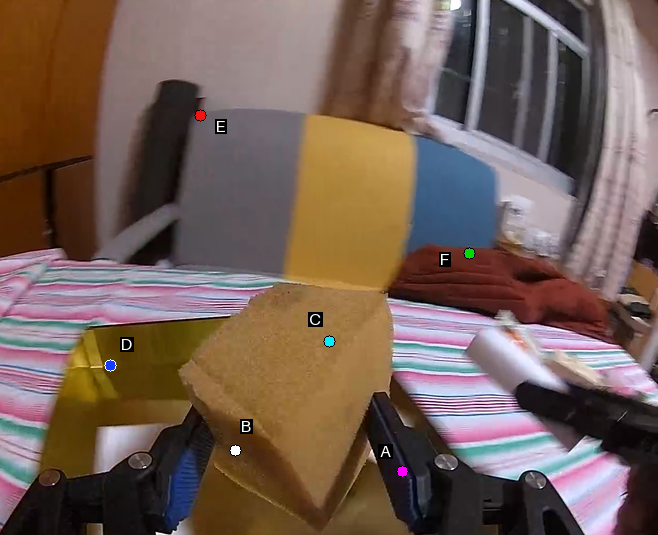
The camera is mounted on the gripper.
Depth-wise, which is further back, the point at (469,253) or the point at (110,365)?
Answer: The point at (469,253)
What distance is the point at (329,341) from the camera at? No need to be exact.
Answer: Approx. 10 cm
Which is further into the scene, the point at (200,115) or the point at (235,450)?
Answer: The point at (200,115)
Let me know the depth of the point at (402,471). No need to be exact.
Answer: Approx. 7 cm
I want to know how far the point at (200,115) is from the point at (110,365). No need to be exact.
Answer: Approx. 97 cm
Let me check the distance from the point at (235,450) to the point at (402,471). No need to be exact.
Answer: Approx. 5 cm
